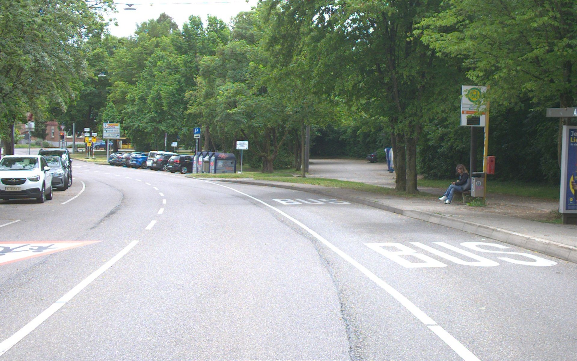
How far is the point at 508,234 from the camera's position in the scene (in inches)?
714

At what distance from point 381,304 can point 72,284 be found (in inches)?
150

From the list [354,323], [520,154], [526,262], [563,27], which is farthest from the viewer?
[520,154]

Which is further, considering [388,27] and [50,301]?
[388,27]

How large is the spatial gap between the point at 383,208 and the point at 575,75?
22.7 ft

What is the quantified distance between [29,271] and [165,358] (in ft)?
19.6

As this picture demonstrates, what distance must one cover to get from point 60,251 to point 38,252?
453 mm

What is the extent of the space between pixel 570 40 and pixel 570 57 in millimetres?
527

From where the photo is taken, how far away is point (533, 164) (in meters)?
48.4

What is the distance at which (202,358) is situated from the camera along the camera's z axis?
7838 mm

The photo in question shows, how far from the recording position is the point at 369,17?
118 ft

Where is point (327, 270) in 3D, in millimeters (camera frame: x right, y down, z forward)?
(538, 1234, 13699)

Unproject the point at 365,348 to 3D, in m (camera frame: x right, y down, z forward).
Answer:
(0.63, 1.36, 8.24)

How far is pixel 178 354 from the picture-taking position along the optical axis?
8051 mm

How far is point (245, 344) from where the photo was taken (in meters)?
8.42

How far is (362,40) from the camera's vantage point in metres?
36.7

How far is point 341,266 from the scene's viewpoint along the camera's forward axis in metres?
14.0

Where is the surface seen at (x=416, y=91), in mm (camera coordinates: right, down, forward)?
(4845, -3186, 38574)

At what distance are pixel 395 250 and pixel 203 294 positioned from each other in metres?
5.87

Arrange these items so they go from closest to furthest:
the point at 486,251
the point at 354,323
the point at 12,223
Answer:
the point at 354,323 → the point at 486,251 → the point at 12,223

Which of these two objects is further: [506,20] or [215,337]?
[506,20]

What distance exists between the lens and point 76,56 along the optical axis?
38.6m

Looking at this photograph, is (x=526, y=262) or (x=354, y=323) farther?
(x=526, y=262)
